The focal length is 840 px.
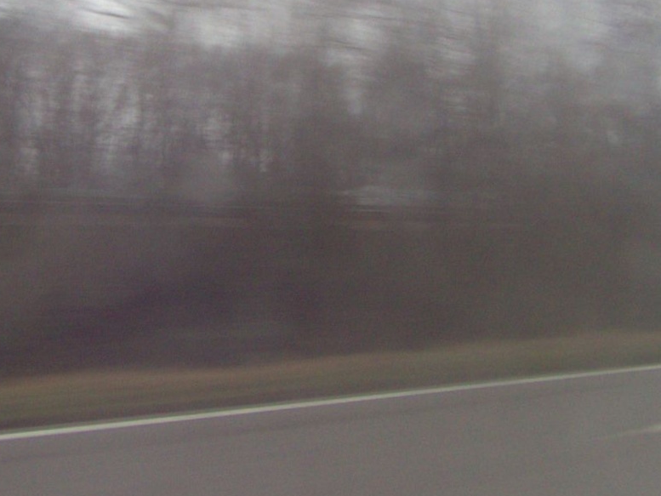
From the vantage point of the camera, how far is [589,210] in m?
18.7

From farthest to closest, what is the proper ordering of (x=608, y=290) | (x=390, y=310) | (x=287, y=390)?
(x=608, y=290)
(x=390, y=310)
(x=287, y=390)

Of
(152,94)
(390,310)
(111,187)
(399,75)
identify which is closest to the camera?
(111,187)

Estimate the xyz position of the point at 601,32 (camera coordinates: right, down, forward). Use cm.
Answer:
(542, -428, 1885)

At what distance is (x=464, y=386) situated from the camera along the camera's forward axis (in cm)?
836

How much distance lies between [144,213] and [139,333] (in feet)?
5.54

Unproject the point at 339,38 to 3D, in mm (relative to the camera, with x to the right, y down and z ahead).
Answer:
(129, -3498, 14870)

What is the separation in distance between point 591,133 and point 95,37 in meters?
10.7

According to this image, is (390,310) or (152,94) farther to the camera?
(390,310)

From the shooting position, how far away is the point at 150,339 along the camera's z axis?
11.8 metres

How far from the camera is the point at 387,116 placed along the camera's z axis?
15.9m

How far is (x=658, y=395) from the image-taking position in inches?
327

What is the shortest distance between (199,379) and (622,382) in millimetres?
4205

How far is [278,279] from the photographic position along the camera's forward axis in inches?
528

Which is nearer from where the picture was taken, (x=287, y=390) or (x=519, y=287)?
(x=287, y=390)

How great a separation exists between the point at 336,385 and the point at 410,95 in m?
8.71

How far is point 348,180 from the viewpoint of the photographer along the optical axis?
14.9 m

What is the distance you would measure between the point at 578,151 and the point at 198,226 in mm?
10244

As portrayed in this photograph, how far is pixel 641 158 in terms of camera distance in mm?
20180

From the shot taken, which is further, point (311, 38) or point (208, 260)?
point (311, 38)

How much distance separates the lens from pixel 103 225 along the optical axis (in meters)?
11.5

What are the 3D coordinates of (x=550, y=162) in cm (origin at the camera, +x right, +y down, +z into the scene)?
(424, -164, 1810)

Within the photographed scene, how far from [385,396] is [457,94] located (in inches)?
440
